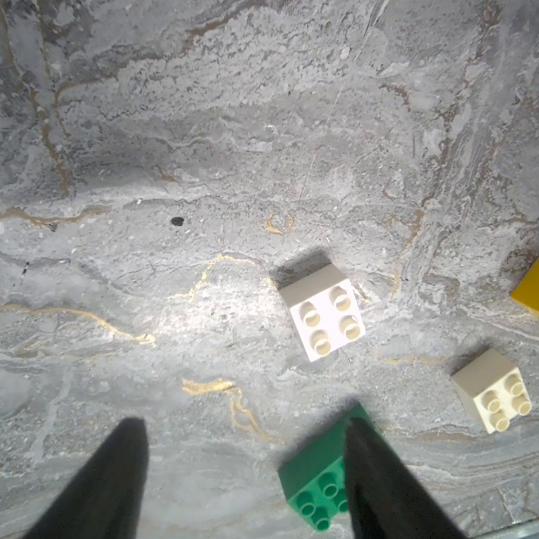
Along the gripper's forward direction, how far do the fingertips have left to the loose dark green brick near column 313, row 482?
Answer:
6.1 centimeters
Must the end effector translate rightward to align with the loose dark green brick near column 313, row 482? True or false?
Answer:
true
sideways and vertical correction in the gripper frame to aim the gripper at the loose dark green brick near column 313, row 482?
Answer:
right: 3.8 centimeters; down: 11.9 centimeters
